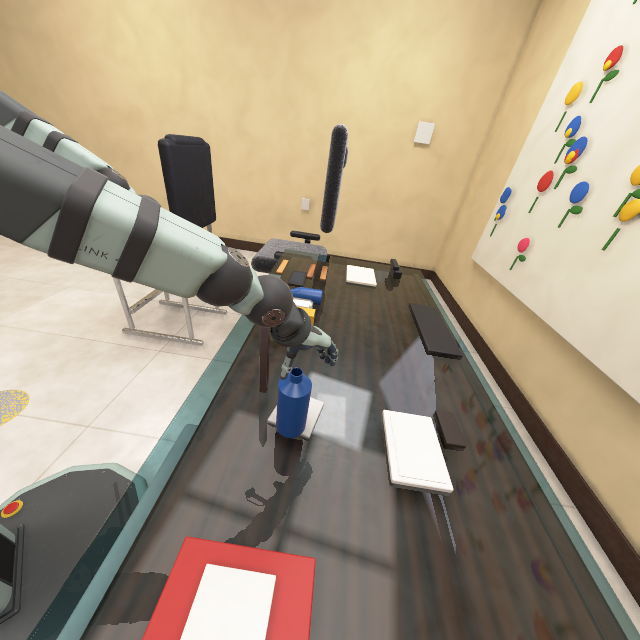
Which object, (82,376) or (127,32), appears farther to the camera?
(127,32)

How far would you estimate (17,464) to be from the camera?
114.0 centimetres

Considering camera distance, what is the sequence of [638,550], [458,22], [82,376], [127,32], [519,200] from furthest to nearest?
[127,32]
[458,22]
[519,200]
[82,376]
[638,550]

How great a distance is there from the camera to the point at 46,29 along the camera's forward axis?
102.83 inches

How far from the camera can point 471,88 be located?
255.1 centimetres

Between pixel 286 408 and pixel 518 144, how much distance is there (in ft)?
9.707

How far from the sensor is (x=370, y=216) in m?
3.270

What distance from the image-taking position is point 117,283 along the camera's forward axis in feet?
5.529

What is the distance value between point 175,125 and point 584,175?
373.7 cm

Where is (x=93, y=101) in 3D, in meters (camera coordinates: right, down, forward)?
(-2.522, -2.433, 2.897)

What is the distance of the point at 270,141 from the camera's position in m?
2.943

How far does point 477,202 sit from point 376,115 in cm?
139.9

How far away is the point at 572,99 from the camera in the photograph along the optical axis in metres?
1.653

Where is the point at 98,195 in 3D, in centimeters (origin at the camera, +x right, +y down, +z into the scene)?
(-16.7, -9.4, 19.6)

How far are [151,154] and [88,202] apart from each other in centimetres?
396.3

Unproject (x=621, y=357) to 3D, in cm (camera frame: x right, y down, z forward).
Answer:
(136.4, 17.0, 117.7)

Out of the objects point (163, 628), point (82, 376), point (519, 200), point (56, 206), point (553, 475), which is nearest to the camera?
point (56, 206)

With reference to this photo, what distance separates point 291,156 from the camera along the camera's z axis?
3002 millimetres

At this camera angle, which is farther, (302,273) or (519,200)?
(519,200)

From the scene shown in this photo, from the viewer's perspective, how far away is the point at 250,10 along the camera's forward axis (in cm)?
240.8

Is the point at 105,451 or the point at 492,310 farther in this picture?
the point at 492,310

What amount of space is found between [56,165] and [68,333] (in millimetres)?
2305

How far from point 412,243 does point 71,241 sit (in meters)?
3.617
